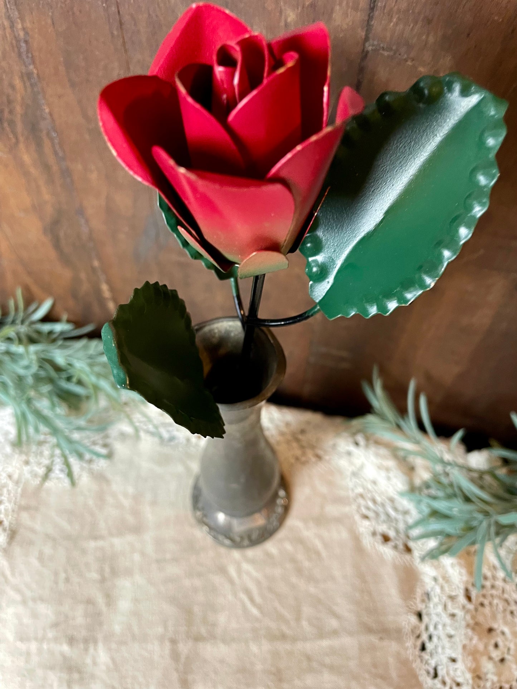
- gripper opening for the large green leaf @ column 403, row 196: 5.2 cm
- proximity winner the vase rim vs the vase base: the vase rim
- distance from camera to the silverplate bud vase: 29.1 cm
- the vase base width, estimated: 5.2 cm
